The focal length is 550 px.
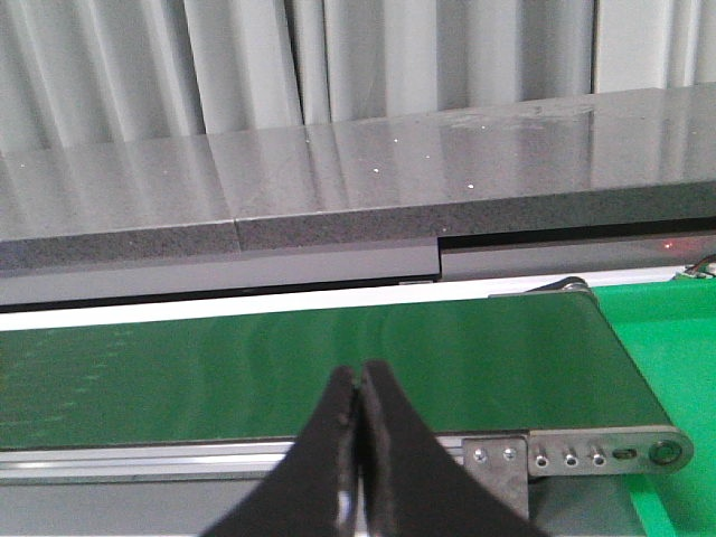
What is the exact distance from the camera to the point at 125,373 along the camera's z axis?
389 mm

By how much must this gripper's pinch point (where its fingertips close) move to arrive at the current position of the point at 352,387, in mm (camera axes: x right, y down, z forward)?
(-2, -8, -16)

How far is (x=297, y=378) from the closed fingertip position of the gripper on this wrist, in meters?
0.249

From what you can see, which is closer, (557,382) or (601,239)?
(557,382)

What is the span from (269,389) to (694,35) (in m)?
1.021

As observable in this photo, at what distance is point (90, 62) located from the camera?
3.809ft

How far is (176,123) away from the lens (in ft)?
3.934

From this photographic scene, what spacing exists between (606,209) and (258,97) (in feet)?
2.590

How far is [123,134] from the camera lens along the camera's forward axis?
121.3 centimetres

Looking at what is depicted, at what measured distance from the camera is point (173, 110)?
46.60 inches

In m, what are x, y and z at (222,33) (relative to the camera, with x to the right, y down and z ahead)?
(-0.281, -0.448, 1.103)

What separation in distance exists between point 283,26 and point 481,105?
42.9cm

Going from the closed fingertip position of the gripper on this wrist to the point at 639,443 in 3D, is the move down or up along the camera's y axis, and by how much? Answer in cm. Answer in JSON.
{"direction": "down", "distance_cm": 6.2}

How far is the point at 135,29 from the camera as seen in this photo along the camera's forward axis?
1121 mm

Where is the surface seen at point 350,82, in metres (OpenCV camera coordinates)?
(-0.024, -0.357, 1.120)

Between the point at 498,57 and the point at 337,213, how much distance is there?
0.676 m

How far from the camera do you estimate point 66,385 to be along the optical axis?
1.256 ft

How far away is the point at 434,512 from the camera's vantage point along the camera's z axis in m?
0.065

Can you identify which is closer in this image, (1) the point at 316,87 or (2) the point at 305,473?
(2) the point at 305,473

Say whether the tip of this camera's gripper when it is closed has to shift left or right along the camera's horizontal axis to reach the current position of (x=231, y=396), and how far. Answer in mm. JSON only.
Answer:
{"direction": "left", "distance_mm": 84}

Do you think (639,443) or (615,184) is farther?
(615,184)

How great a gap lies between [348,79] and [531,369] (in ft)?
2.961

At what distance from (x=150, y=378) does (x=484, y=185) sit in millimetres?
395

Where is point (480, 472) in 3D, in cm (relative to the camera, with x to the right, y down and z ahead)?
(6.4, 11.7, 29.8)

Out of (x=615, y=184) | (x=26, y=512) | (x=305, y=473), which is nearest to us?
(x=305, y=473)

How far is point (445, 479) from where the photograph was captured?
73 mm

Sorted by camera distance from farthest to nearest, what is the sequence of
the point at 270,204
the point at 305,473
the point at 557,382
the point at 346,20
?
the point at 346,20 > the point at 270,204 > the point at 557,382 > the point at 305,473
